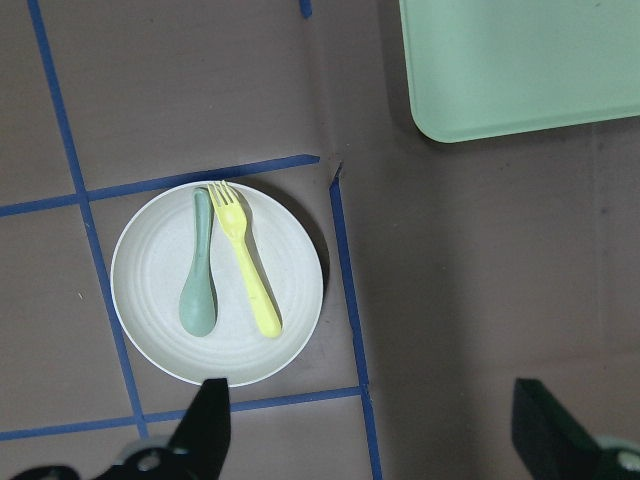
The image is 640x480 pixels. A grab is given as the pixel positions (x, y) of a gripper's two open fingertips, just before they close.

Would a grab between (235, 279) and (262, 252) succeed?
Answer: Yes

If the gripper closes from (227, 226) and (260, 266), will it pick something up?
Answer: No

